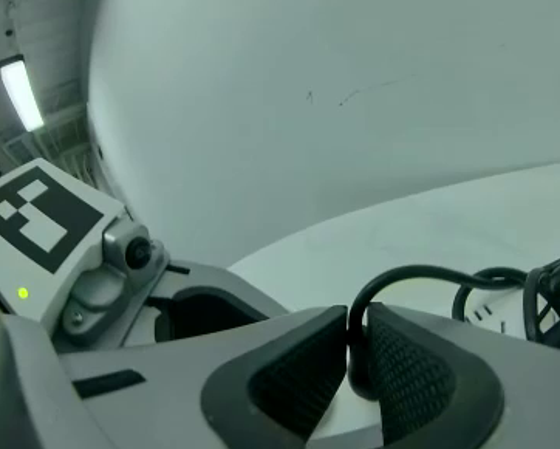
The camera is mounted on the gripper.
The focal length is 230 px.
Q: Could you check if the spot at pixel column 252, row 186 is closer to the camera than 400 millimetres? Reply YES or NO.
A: NO.
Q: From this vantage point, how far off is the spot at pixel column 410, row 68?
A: Roughly 247 millimetres.
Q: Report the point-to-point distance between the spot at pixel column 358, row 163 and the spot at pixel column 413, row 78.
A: Roughly 182 millimetres.
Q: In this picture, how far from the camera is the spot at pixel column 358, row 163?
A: Roughly 401 millimetres.
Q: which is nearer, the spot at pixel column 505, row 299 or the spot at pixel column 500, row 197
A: The spot at pixel column 505, row 299.
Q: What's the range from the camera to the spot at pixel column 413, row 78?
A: Roughly 252 millimetres.
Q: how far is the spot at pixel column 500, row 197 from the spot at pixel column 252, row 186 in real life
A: Roughly 589 millimetres.
